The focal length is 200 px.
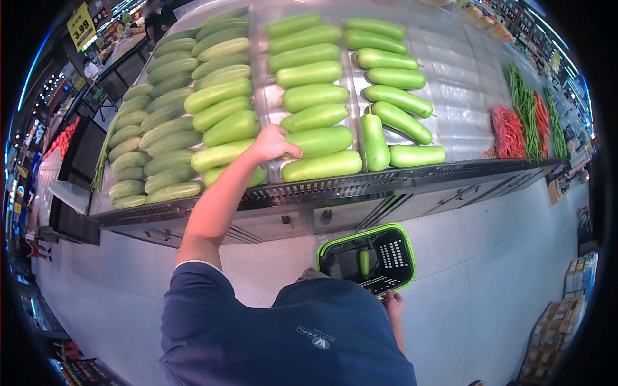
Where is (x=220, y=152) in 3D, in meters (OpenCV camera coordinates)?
(-0.241, -0.126, 0.508)

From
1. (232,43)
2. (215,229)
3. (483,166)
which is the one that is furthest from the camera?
(483,166)

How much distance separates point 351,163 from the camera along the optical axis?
525 mm

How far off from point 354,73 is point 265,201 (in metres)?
0.536

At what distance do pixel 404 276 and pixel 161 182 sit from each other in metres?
1.314

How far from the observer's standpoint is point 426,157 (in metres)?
0.531

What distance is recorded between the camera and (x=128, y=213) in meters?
0.573

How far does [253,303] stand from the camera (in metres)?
1.288

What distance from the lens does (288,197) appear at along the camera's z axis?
0.640 meters

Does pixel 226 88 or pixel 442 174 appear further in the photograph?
pixel 442 174

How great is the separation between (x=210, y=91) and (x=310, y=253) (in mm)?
1196

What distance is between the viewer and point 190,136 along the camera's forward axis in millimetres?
539

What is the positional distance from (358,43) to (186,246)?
0.719 meters

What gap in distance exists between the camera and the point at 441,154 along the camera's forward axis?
0.529 metres

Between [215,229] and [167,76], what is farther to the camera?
[167,76]

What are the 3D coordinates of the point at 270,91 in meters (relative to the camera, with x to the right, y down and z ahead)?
(-0.116, -0.341, 0.562)

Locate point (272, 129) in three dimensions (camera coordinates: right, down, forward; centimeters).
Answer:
(-7.5, -14.7, 40.7)

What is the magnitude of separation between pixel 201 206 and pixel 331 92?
44.6 centimetres

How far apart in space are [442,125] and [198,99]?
2.821 ft

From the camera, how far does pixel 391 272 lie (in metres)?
1.207

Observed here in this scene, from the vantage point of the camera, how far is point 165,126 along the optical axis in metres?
0.525

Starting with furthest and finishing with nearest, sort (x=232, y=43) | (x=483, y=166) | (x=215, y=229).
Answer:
(x=483, y=166) → (x=232, y=43) → (x=215, y=229)
